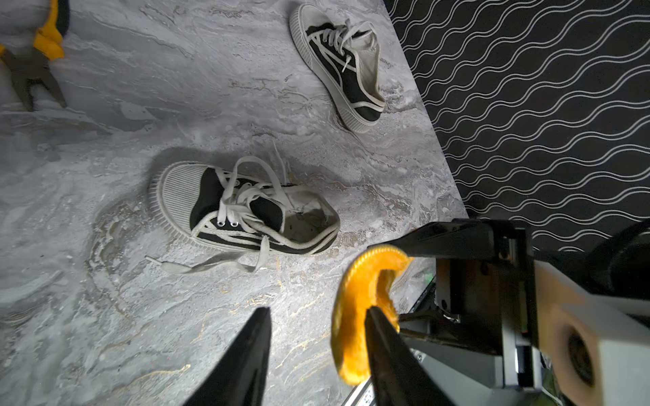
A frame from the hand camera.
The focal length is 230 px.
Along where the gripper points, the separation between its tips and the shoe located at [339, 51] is 35.6 centimetres.
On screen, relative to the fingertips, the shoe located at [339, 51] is higher.
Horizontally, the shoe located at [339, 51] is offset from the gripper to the right.
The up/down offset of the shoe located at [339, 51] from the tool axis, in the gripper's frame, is 11.2 centimetres up.
